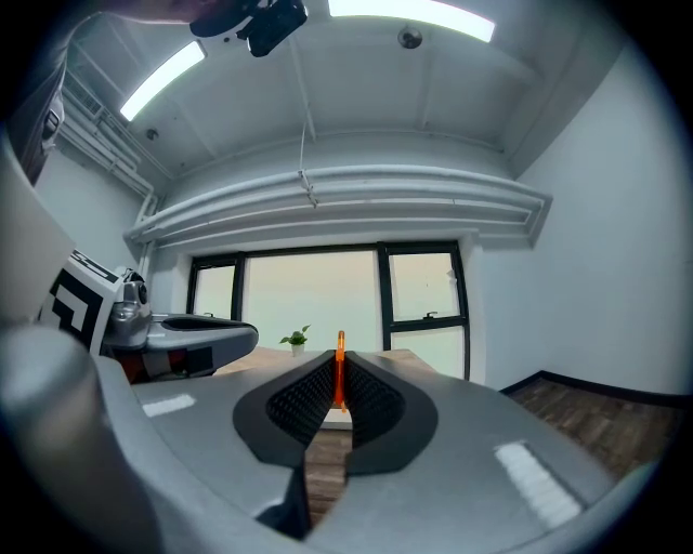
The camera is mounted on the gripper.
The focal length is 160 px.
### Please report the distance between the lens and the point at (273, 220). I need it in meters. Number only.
1.55

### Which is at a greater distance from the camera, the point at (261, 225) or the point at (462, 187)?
point at (261, 225)

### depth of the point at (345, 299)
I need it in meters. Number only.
1.65

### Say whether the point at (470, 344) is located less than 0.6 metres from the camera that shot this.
no

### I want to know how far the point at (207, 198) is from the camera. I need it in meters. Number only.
1.06

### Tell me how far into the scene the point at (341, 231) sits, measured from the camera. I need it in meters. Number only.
1.47

